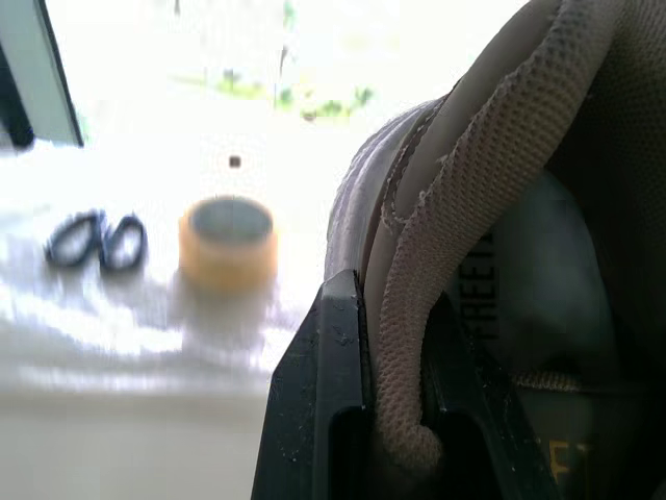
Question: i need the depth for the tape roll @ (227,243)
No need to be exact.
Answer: That's 0.37 meters.

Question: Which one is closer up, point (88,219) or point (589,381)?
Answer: I'd say point (589,381).

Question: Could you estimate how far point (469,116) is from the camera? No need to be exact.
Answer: Roughly 0.06 meters from the viewpoint.

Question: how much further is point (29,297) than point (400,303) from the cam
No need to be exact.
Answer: 0.26 meters more distance.

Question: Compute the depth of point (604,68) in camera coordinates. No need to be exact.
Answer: I'd say 0.07 meters.

